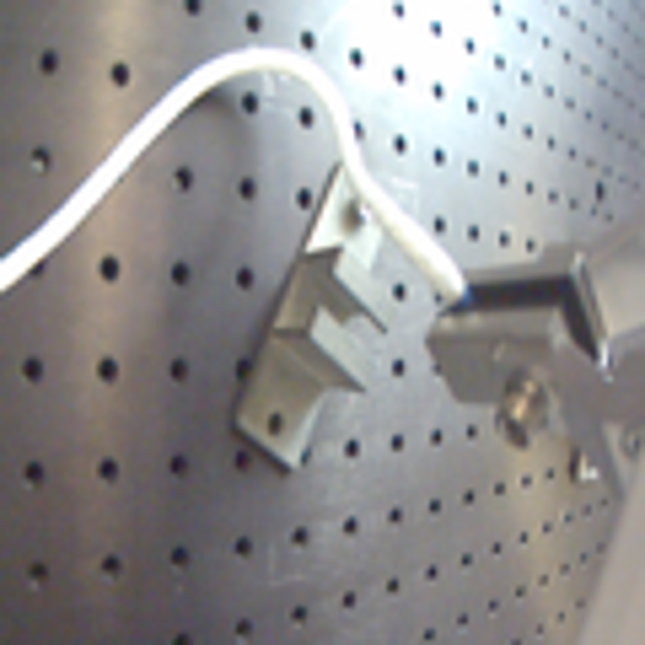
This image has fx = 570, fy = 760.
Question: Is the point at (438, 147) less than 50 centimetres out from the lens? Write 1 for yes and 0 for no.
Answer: 1

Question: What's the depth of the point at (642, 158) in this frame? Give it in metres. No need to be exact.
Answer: 0.39 metres

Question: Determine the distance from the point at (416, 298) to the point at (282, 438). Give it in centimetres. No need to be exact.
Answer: 8 centimetres

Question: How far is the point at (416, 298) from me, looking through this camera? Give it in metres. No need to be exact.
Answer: 0.24 metres

